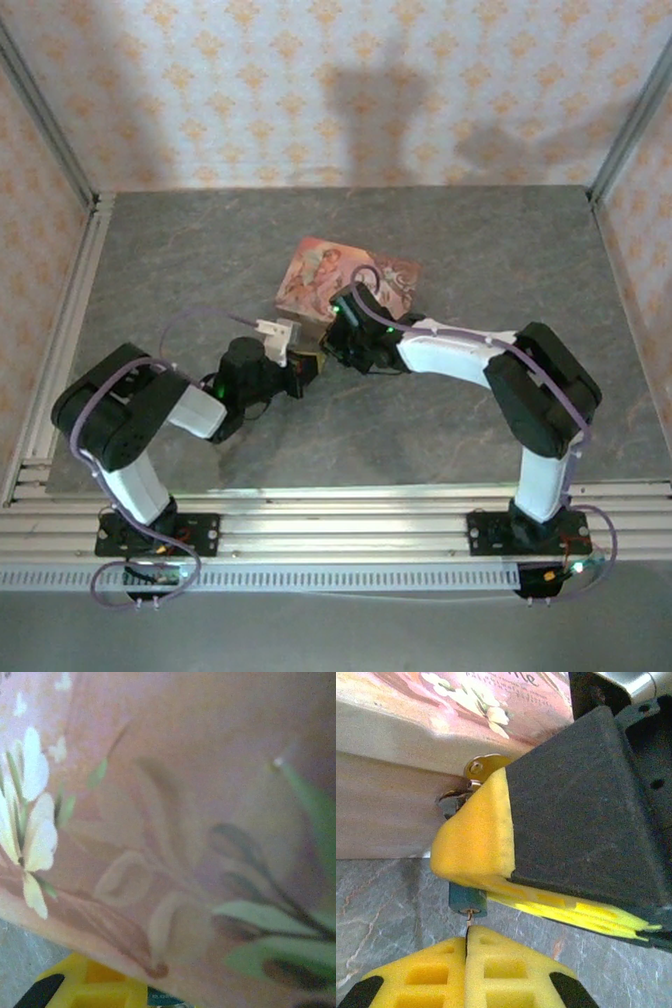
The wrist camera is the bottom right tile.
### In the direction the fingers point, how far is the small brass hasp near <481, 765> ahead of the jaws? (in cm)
2.5

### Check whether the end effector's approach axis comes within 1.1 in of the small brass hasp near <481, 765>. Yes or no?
No

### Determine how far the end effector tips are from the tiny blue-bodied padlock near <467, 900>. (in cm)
1.5

